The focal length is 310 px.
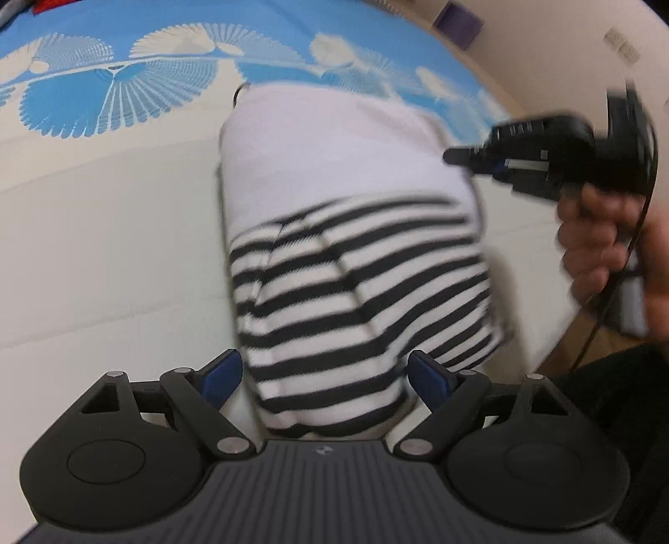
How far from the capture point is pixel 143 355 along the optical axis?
0.17 meters

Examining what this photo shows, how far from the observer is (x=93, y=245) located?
0.587ft

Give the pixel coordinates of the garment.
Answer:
[356,251]

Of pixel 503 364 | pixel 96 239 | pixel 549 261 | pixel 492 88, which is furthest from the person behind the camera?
pixel 492 88

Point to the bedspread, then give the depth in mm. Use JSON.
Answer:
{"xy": [105, 251], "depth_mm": 182}

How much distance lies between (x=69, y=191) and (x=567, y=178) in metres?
0.41

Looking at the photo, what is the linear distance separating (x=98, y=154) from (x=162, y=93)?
0.13 metres

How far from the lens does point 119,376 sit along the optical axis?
8.1cm

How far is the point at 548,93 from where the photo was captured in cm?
93.3

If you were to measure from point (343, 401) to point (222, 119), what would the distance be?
11.76 inches

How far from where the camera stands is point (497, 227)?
17.04 inches

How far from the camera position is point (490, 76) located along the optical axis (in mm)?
1126

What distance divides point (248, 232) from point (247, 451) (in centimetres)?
14.3

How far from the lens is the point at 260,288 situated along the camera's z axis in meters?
0.17

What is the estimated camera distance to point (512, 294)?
1.240 feet

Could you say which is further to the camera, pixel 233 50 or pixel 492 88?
pixel 492 88

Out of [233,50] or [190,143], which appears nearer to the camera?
[190,143]

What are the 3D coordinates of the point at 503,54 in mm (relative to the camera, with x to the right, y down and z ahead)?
(838, -1061, 1011)

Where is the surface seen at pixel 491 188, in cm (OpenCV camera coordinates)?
(29.5, -15.9, 48.8)
